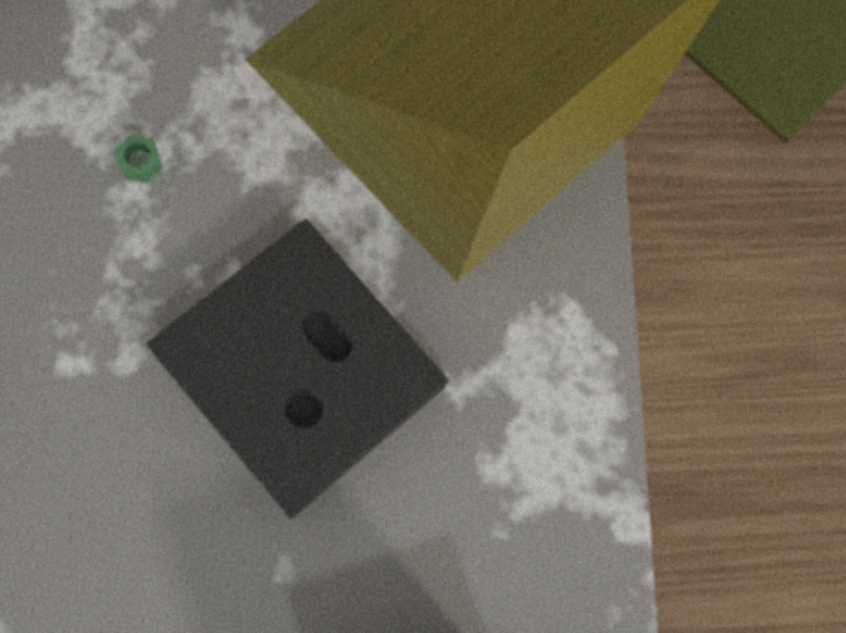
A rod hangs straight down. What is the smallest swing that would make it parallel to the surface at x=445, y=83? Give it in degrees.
45 degrees
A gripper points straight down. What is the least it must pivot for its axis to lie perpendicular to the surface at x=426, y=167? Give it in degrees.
90 degrees
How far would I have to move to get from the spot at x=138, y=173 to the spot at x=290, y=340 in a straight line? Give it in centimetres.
9.2cm
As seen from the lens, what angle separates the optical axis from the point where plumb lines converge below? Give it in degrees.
16 degrees
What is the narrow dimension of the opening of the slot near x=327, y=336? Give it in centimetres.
1.2cm
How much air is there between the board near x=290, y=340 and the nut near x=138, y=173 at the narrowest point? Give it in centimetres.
5.6cm
